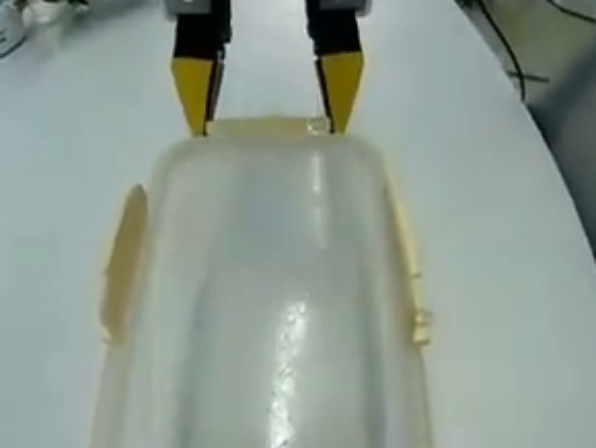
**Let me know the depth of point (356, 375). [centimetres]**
19.0 cm.

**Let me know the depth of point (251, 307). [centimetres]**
20.8 cm.

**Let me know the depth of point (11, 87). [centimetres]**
52.9 cm.

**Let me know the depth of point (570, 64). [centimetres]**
36.8 cm.

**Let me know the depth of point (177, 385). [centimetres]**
18.6 cm.

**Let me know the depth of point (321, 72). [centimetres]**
20.1 cm.

